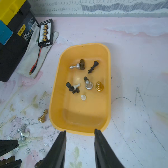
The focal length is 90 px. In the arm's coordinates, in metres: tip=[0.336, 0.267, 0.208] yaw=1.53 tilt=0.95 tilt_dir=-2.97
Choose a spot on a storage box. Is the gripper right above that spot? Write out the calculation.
Storage box: pixel (58, 81)
Going straight down, the gripper lands at: (98, 133)
Error right in the image ≈ -0.109 m
Error up in the image ≈ 0.136 m
Image right, in the arm's axes = (cos(yaw), sin(yaw)) = (cos(1.53), sin(1.53)) = (0.041, 0.999)
Image up, in the arm's axes = (-sin(yaw), cos(yaw)) = (-0.999, 0.041)
Move = error right · image right + error up · image up = -0.109 · (0.041, 0.999) + 0.136 · (-0.999, 0.041) = (-0.140, -0.103) m
Goal = tip + move = (0.336, 0.267) + (-0.140, -0.103) = (0.196, 0.164) m
Length of the move = √((-0.140)² + (-0.103)²) = 0.174 m
Lined up (within 0.02 m)? 0.174 ≥ 0.02, so no
